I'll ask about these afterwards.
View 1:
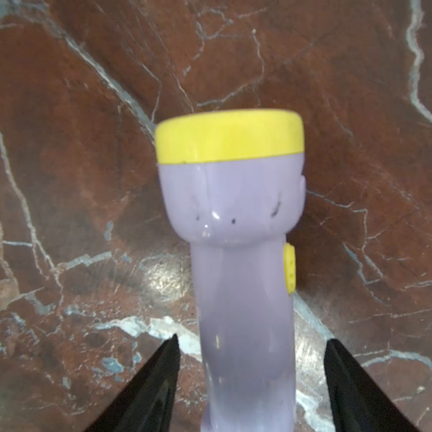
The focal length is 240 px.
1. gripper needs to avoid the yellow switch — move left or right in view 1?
left
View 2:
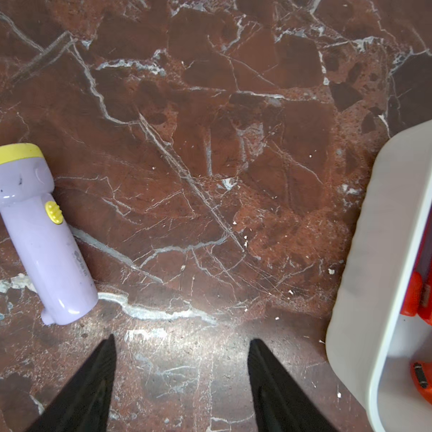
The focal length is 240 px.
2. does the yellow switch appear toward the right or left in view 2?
left
